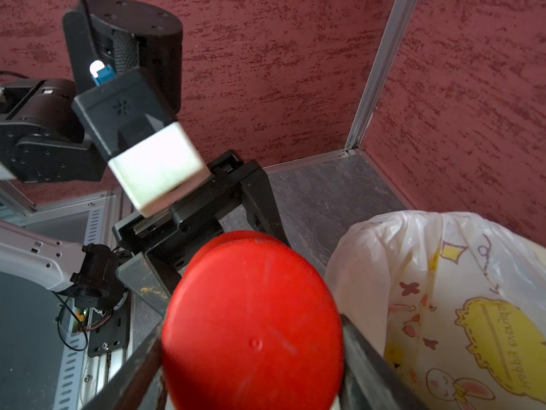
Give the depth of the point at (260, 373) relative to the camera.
Roughly 7.6 cm.
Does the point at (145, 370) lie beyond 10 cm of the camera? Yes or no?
No.
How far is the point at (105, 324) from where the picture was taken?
Roughly 43.0 cm.
